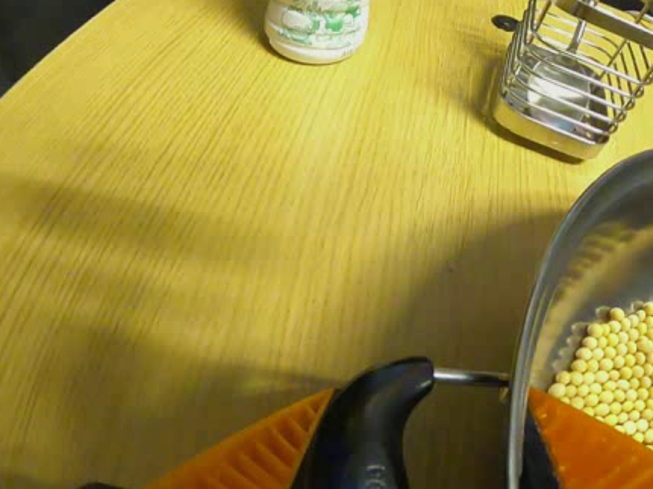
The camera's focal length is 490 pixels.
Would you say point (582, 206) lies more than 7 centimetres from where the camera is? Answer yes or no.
yes
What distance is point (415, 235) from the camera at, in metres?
0.214 metres
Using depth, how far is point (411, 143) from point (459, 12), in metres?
0.194 metres
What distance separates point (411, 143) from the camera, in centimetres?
24.7 centimetres
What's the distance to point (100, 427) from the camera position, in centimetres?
14.5 centimetres
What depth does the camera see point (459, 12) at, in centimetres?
34.9 centimetres
